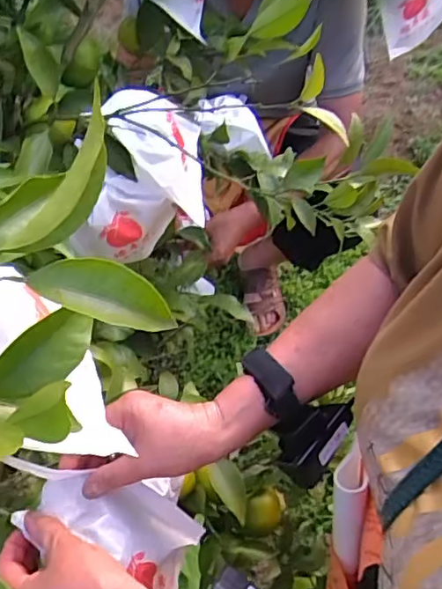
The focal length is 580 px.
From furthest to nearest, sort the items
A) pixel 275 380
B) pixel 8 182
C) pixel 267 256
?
pixel 267 256 > pixel 8 182 > pixel 275 380

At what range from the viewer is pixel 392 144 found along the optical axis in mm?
1852

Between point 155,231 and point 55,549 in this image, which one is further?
point 155,231

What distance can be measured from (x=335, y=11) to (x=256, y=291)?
2.095 feet

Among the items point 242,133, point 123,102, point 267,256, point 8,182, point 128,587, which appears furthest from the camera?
point 267,256

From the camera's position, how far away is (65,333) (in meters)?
0.272

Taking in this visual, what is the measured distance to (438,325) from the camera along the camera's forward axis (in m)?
0.319

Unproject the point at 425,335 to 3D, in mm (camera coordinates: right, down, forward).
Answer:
(113, 23, 327)

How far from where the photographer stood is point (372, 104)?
6.514 ft

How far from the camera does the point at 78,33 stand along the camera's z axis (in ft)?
2.121

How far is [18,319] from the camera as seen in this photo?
0.297m

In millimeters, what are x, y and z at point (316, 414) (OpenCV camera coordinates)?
(74, 93, 458)

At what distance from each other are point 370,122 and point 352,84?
3.097 ft

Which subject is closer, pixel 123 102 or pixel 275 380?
pixel 275 380

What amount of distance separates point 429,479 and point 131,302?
0.178 metres

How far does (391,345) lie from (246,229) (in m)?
0.729

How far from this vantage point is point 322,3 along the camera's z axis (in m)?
1.011

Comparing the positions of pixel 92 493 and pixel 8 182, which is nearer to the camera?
pixel 92 493

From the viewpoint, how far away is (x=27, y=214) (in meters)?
0.280

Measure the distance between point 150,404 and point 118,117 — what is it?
0.289m

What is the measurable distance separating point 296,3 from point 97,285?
299 mm

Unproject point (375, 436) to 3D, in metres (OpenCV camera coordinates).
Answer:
(0.092, 0.085, 0.353)

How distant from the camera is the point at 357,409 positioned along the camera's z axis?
38.0 centimetres
